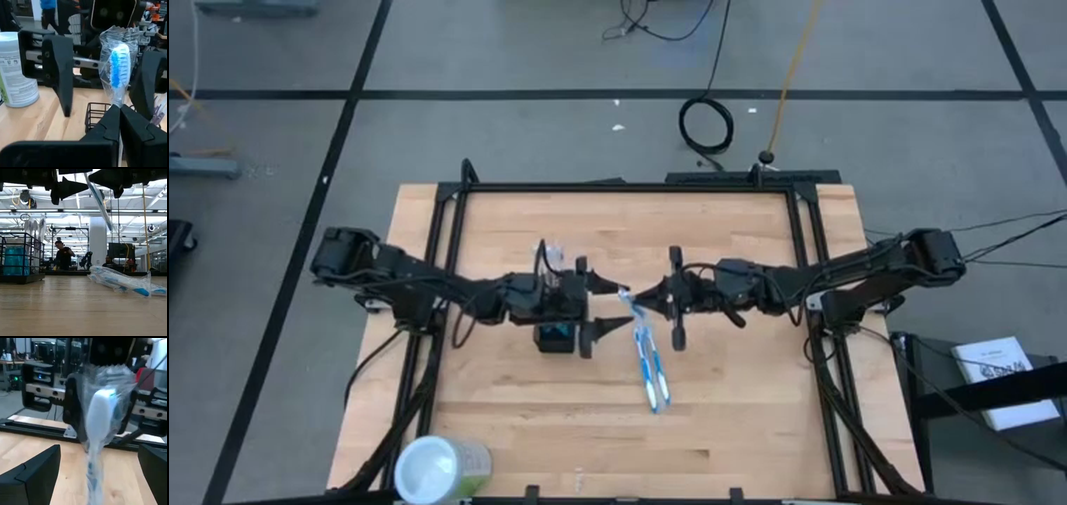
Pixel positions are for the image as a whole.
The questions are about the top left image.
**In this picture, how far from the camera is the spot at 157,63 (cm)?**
14.2 centimeters

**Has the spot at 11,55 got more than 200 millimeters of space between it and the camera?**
yep

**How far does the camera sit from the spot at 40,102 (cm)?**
52.2 centimeters

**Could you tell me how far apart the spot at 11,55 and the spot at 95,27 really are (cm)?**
31.7 centimeters

